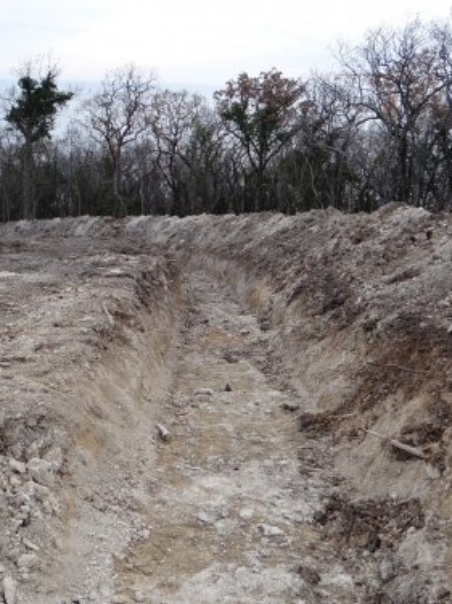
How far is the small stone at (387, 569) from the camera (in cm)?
453.5
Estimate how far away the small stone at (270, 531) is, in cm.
521.5
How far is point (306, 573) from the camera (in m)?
4.645
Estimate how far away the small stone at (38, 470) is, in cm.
501.6
